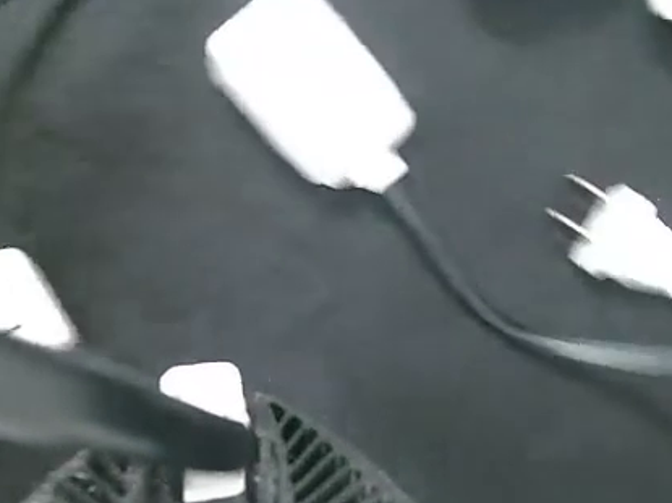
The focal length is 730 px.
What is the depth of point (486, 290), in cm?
21.4
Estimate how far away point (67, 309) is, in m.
0.21
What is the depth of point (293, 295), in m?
0.21
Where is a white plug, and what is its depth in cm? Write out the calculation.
Position in the image: (289, 62)
Opposite edges: (240, 9), (397, 180)
Apparent span = √((397 - 240)² + (180 - 9)²) = 232 px
Real span ≈ 6.9 cm
Depth = focal length × real span / apparent span = 730 × 6.9 / 232 = 21.7 cm
